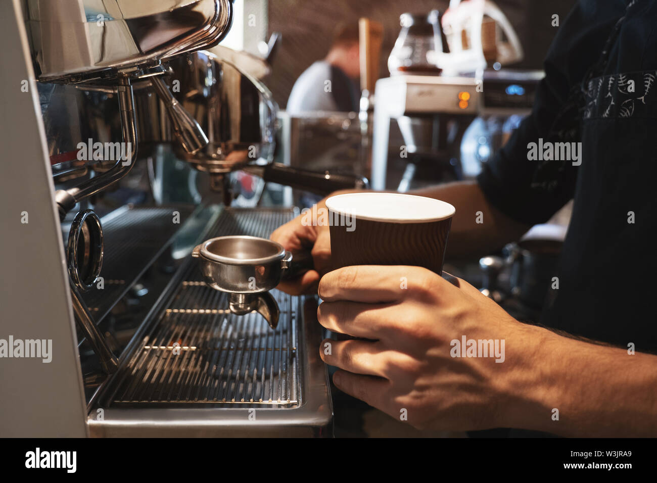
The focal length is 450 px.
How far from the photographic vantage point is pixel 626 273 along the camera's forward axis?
571mm

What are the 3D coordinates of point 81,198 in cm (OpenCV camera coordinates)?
(-19, -3, 35)

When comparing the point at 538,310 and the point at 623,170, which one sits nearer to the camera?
the point at 623,170

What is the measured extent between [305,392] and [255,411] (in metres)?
0.05

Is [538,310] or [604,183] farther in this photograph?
[538,310]

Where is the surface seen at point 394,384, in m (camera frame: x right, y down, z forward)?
(0.05, 0.11, 0.33)

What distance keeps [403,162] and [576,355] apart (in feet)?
4.66

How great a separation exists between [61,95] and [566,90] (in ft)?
2.37

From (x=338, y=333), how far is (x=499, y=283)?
6.62ft

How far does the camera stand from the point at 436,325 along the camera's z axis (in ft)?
1.04

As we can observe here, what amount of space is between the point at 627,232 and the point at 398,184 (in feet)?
5.12

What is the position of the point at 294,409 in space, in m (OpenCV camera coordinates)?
(-0.03, 0.13, 0.35)

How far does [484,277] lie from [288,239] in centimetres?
151

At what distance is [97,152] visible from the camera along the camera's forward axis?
49 centimetres

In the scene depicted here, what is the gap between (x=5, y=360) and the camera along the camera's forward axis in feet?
1.07

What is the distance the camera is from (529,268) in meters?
1.45

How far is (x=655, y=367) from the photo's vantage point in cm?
38

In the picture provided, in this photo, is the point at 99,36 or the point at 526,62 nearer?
the point at 99,36

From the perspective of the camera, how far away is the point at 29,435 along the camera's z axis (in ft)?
1.12

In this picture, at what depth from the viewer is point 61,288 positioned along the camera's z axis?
0.31m

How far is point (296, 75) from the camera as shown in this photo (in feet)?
10.1

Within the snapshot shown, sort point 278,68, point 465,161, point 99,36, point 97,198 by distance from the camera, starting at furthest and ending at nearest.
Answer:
point 278,68 > point 465,161 > point 97,198 > point 99,36

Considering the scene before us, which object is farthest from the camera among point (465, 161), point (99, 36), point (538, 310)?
point (465, 161)
